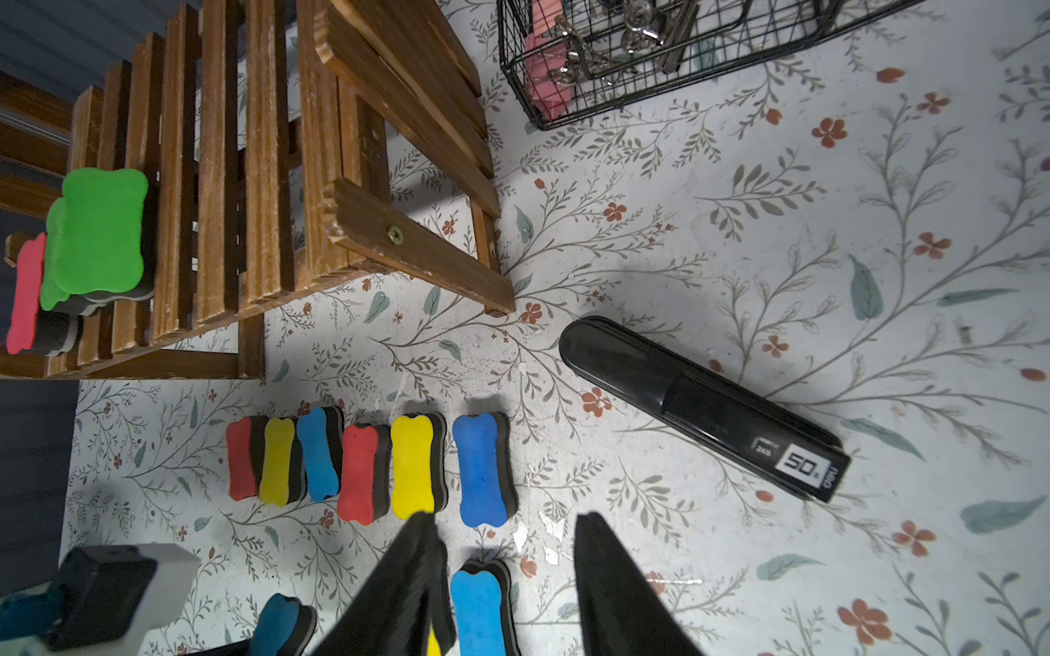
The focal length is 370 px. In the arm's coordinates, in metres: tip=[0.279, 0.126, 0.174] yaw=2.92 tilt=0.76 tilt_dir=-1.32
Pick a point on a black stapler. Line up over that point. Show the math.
Black stapler: at (699, 408)
Going straight down, the gripper lands at: (608, 451)
Gap right in the picture ≈ 0.053 m
Gap up in the picture ≈ 0.027 m
Picture right, in the arm's axes = (cos(yaw), sin(yaw)) = (cos(2.92), sin(2.92)) = (-0.976, 0.220)
Picture up, in the arm's axes = (-sin(yaw), cos(yaw)) = (-0.220, -0.976)
Move = gap right × picture right + gap up × picture up = 0.053 × (-0.976, 0.220) + 0.027 × (-0.220, -0.976) = (-0.058, -0.015) m
Goal = tip + move = (0.279, 0.126) + (-0.058, -0.015) = (0.221, 0.111) m
Length of the move = √((-0.058)² + (-0.015)²) = 0.060 m
Lined up before the move (within 0.02 m)? 0.060 ≥ 0.02, so no
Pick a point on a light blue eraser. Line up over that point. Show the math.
Light blue eraser: at (477, 614)
Going straight down, the gripper lands at: (608, 451)
Gap right in the picture ≈ -0.087 m
Gap up in the picture ≈ -0.101 m
Picture right, in the arm's axes = (cos(yaw), sin(yaw)) = (cos(2.92), sin(2.92)) = (-0.976, 0.220)
Picture up, in the arm's axes = (-sin(yaw), cos(yaw)) = (-0.220, -0.976)
Move = gap right × picture right + gap up × picture up = -0.087 × (-0.976, 0.220) + (-0.101) × (-0.220, -0.976) = (0.107, 0.079) m
Goal = tip + move = (0.279, 0.126) + (0.107, 0.079) = (0.386, 0.205) m
Length of the move = √(0.107² + 0.079²) = 0.133 m
Lined up before the move (within 0.02 m)? 0.133 ≥ 0.02, so no
